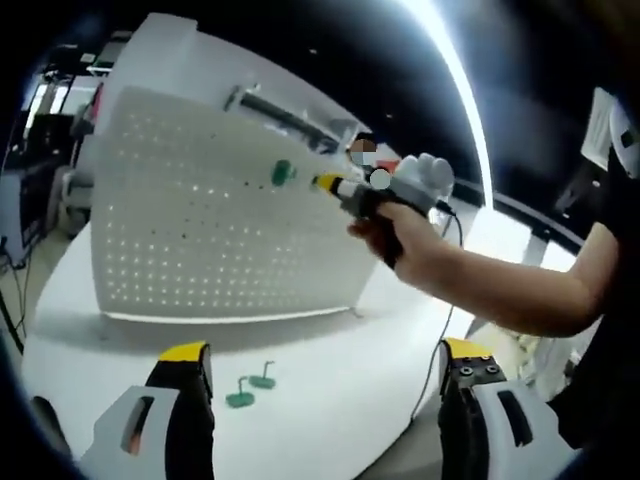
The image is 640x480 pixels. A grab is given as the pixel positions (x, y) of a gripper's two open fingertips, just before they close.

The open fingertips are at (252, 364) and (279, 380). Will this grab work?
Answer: Yes

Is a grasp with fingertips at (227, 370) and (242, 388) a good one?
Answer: No

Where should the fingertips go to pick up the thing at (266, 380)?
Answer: [[250, 365], [278, 383]]

